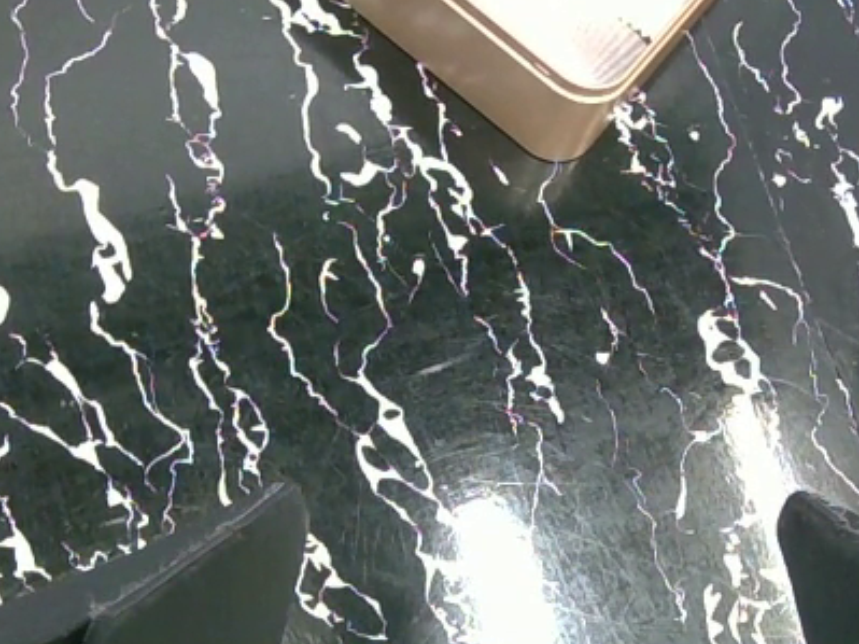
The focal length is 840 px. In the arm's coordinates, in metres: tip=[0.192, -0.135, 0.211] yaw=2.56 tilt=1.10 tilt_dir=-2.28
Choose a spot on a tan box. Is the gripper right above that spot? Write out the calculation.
Tan box: pixel (547, 115)
Going straight down, the gripper lands at: (422, 556)
Error right in the picture ~ 0.041 m
Error up in the picture ~ 0.184 m
Picture right, in the arm's axes = (cos(yaw), sin(yaw)) = (cos(2.56), sin(2.56)) = (-0.836, 0.549)
Picture up, in the arm's axes = (-sin(yaw), cos(yaw)) = (-0.549, -0.836)
Move = error right * picture right + error up * picture up = 0.041 * (-0.836, 0.549) + 0.184 * (-0.549, -0.836) = (-0.135, -0.131) m
Target = tip + move = (0.192, -0.135) + (-0.135, -0.131) = (0.057, -0.266) m
Distance to move = sqrt((-0.135)**2 + (-0.131)**2) = 0.188 m
Lined up (within 0.02 m)? 0.188 >= 0.02, so no
